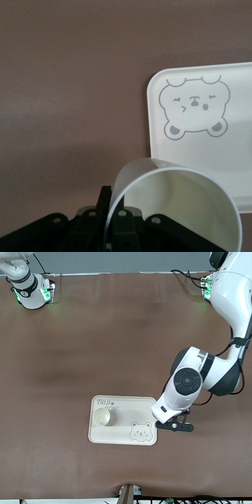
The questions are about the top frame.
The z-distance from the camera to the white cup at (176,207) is 0.188m.
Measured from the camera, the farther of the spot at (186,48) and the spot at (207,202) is the spot at (186,48).
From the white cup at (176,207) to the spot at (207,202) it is 0.040m.
